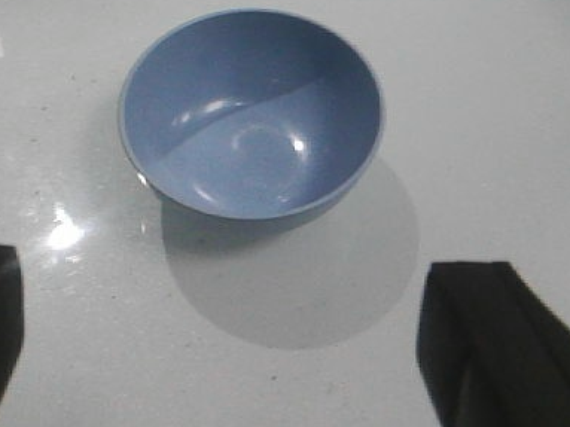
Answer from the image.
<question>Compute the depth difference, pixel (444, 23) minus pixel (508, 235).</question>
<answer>About 0.079 metres.</answer>
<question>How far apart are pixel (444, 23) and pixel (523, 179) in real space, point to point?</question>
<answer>About 0.124 metres.</answer>
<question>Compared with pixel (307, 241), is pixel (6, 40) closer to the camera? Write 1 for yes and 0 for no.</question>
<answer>0</answer>
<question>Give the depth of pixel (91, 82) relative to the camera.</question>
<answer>About 0.439 metres.</answer>
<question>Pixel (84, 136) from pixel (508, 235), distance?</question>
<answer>About 0.240 metres.</answer>
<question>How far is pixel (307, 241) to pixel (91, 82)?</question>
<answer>About 0.170 metres.</answer>
